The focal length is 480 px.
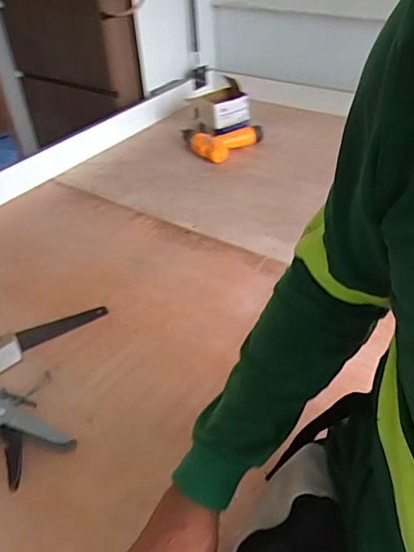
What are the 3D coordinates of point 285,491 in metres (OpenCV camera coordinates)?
(0.071, 0.194, 0.429)

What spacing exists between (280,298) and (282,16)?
60.14 inches

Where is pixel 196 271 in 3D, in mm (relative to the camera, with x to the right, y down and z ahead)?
(-19, -9, 931)

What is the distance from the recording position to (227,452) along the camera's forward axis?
1.376 feet

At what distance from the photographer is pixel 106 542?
56.1 cm

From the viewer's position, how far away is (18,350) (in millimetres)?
768

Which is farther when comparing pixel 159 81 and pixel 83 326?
pixel 159 81

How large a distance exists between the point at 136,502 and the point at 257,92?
3.877 feet

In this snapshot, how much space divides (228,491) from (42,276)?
65.0 cm

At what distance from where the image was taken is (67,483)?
0.61 metres

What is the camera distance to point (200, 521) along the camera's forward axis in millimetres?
403

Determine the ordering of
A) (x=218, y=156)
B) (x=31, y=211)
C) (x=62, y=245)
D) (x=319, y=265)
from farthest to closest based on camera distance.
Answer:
1. (x=218, y=156)
2. (x=31, y=211)
3. (x=62, y=245)
4. (x=319, y=265)

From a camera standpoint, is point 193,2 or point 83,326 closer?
point 83,326

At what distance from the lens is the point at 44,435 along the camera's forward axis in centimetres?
65.4

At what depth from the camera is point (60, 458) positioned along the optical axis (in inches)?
25.02

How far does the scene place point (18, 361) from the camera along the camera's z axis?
77.9cm

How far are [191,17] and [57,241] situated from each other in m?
0.90

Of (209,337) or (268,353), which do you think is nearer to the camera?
(268,353)

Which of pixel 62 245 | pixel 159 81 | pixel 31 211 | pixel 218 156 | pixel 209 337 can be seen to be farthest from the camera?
pixel 159 81

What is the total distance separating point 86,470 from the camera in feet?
2.05

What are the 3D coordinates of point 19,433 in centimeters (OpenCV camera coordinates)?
(-25.0, 20.9, 64.8)

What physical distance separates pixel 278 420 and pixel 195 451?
0.261 feet

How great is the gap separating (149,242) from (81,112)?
71.5 cm
